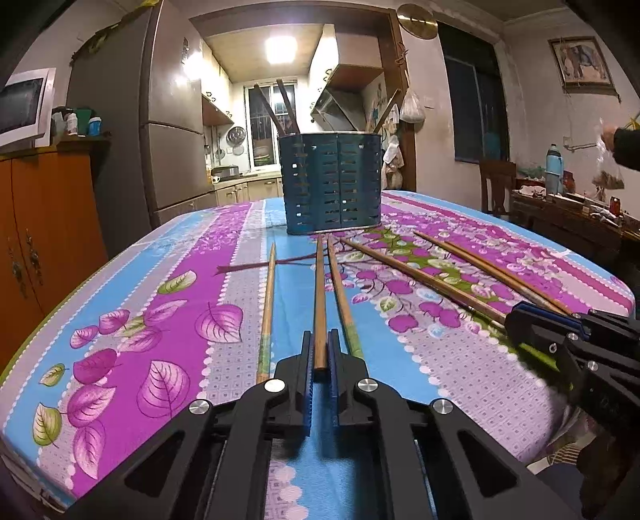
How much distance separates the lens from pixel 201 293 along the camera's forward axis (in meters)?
0.203

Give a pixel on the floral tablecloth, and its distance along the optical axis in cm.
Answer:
(168, 320), 16.4 cm

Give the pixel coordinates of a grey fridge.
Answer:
(119, 140)

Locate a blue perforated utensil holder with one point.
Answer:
(331,184)

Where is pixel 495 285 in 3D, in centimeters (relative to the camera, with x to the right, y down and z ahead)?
(15.4, 1.1, 17.7)

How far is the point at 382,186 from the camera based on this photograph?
1.624m

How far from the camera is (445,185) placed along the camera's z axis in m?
1.518

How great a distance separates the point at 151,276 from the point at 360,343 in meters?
0.251

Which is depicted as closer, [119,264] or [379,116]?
[119,264]

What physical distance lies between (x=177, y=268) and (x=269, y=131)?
3.611 m

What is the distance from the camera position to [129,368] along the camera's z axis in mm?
114

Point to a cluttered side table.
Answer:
[567, 204]

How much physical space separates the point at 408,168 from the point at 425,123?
357mm

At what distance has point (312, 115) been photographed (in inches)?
114.66

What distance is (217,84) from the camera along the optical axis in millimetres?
1917

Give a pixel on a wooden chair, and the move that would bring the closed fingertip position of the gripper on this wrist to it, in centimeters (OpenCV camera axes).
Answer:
(496, 180), offset (142.8, -78.1, 137.2)

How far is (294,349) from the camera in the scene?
13.5 cm

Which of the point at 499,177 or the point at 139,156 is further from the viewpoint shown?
the point at 499,177

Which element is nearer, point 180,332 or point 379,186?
point 180,332

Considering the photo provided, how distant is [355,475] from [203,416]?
58 millimetres

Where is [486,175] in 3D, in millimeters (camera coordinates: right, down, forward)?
(1317, -766, 1507)

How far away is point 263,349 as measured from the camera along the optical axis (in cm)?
13.1
